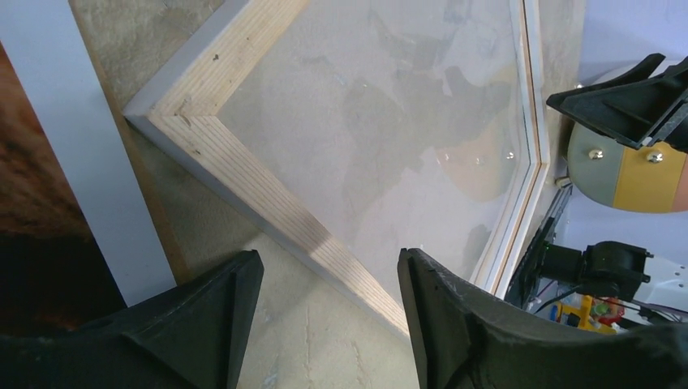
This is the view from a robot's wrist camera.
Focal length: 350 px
Operator: Checking: how far is the surface at (464, 122) from the surface at (573, 235)? (Unit: inches)
Robot: approx. 29.9 inches
Operator: What's the z-distance of the surface at (464, 122) from the camera? (Unit: inches)
Robot: approx. 11.8 inches
Operator: Which of the two, the surface at (137, 295) or the surface at (385, 259), is further from the camera?
Robot: the surface at (385, 259)
Operator: camera to the surface at (634, 115) distance pls
(Unit: inches)
Robot: approx. 13.4 inches
